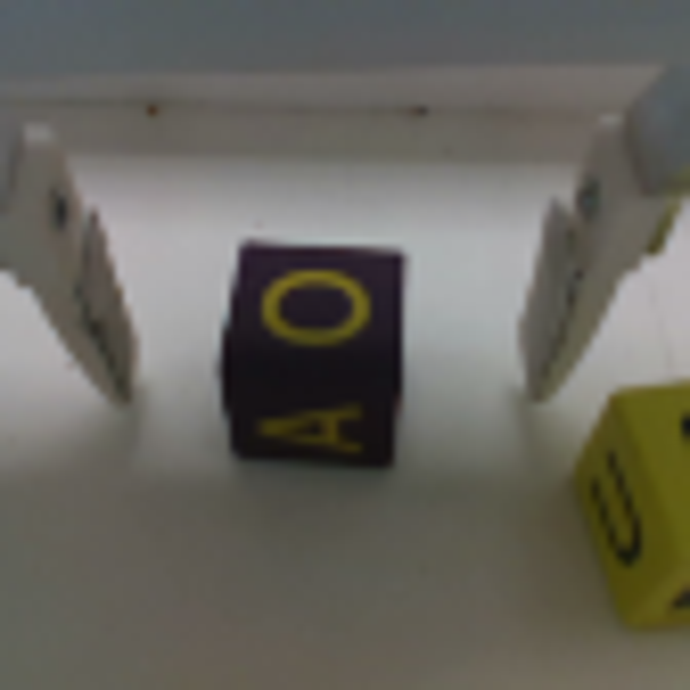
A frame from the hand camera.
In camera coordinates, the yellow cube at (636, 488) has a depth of sixteen centimetres.
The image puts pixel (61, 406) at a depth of twenty centimetres.
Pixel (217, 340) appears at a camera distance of twenty-one centimetres.
